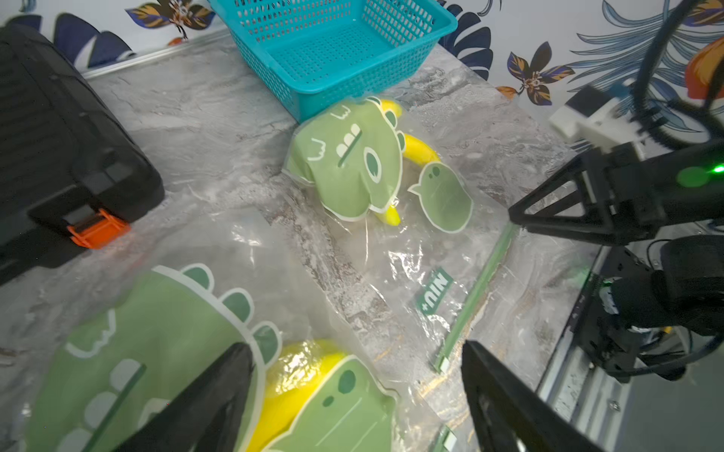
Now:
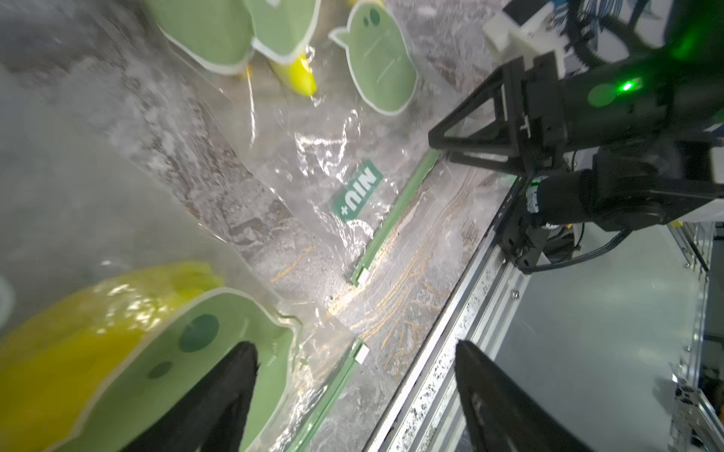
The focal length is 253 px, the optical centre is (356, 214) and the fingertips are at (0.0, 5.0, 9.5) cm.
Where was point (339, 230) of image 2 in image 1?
[422, 323]
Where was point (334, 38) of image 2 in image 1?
[411, 191]
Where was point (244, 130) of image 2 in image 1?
[356, 250]
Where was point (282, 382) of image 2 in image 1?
[389, 444]
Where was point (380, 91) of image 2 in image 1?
[444, 217]
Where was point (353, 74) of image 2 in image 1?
[424, 209]
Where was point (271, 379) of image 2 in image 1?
[383, 434]
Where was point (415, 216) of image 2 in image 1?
[485, 313]
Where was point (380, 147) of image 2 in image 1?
[448, 256]
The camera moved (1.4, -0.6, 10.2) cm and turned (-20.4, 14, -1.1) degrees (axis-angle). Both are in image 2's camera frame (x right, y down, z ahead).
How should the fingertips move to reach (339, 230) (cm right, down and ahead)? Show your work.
Match in image 1: (422, 323)
Lens distortion: small
With the camera's turn undone = (422, 323) rotated by (20.4, -14, 1.1) degrees = (354, 225)
Disparity in x = 354 - 339 = 15 px
Pixels from centre = 354 - 356 = -2 px
Depth = (focal length * move right - pixels from centre * move ahead) / disparity = (253 * 1.4 - (-2) * 10.2) / 15 = (354.2 - (-20.4)) / 15 = 374.6 / 15 = 25.0 cm
Right of the camera = (x - centre x) * depth / focal length = (339 - 356) * 25.0 / 253 = -1.7 cm
Down from the camera = (y - centre y) * depth / focal length = (230 - 214) * 25.0 / 253 = 1.6 cm
From the fingertips = (right, down, depth) - fingertips = (-1.7, 1.6, 25.0) - (0.0, 5.0, 9.5) = (-1.7, -3.4, 15.5) cm
Between the fingers? no
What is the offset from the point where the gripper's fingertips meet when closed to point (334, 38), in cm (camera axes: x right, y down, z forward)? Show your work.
Match in image 1: (411, 191)
Lens distortion: small, but non-square pixels can throw off triangulation
Depth ~ 23.9 cm
Right of the camera ~ -2.1 cm
Down from the camera ~ -15.5 cm
From the fingertips = (right, down, depth) - fingertips = (-2.1, -15.5, 23.9) - (0.0, 5.0, 9.5) = (-2.1, -20.5, 14.4) cm
Between the fingers? no
